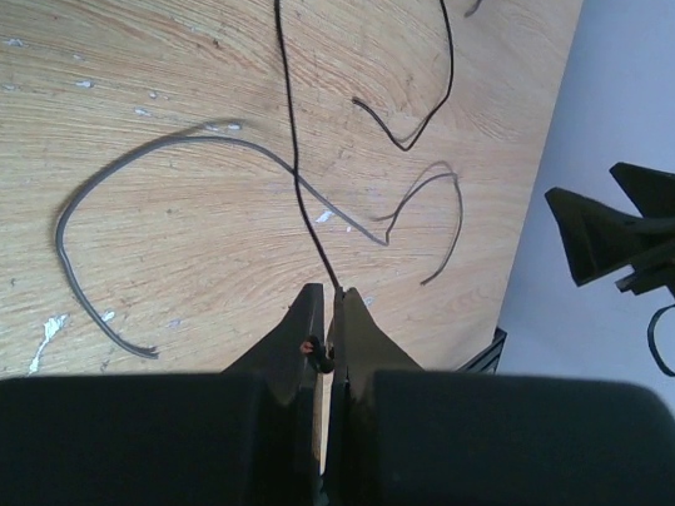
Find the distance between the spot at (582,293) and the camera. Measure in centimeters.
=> Looks like 80.0cm.
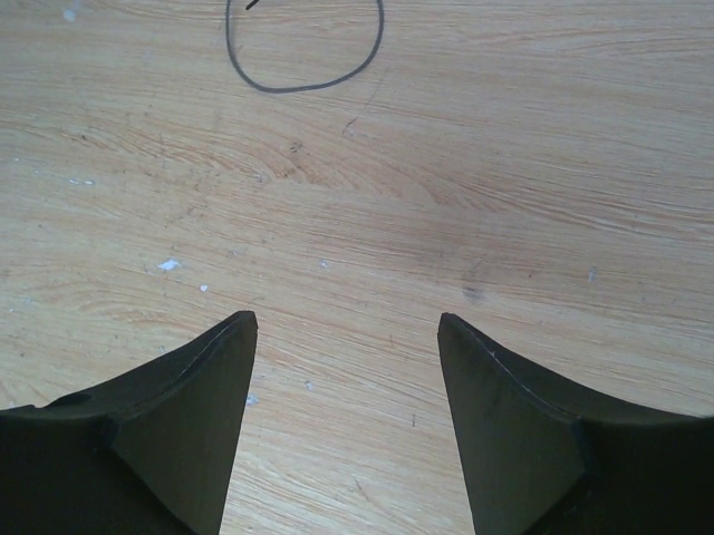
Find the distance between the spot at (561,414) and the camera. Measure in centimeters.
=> Looks like 6.3cm.
